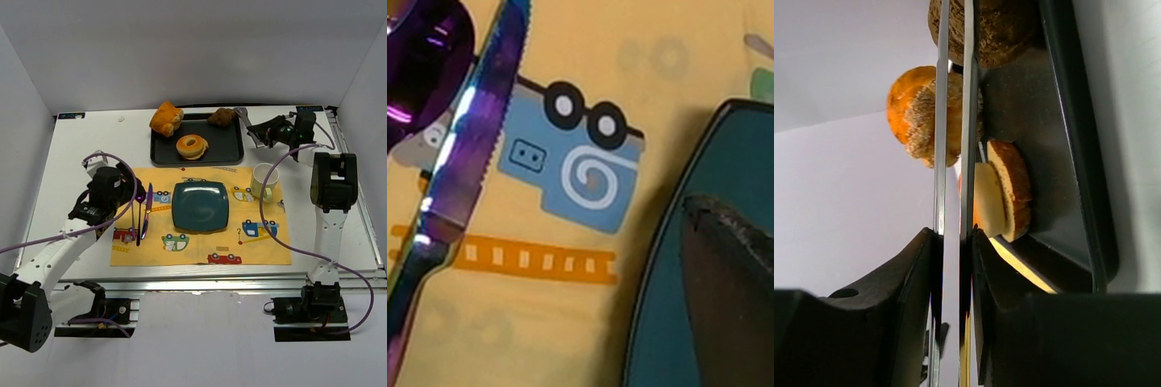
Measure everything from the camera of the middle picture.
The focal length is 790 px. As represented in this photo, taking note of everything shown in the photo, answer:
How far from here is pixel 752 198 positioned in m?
0.33

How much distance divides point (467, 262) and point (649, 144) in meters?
0.09

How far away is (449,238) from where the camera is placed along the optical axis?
0.927ft

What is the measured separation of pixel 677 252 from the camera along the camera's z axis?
0.31m

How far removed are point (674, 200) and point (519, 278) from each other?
0.07 meters

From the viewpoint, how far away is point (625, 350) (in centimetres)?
30.5

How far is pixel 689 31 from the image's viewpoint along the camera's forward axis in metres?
0.34

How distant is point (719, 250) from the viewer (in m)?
0.12

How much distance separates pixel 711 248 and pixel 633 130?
199 mm

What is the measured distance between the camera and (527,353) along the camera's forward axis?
0.993 feet

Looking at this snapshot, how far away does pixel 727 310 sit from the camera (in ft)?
0.39

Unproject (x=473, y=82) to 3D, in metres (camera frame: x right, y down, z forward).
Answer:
(-0.039, -0.041, 0.284)

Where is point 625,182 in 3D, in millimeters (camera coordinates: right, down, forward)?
(18, -5, 321)

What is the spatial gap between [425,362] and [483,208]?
0.192 ft

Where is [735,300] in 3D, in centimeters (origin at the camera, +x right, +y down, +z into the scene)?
(2.2, 1.5, 11.5)

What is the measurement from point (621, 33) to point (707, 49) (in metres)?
0.04

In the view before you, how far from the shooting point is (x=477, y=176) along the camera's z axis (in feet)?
0.94
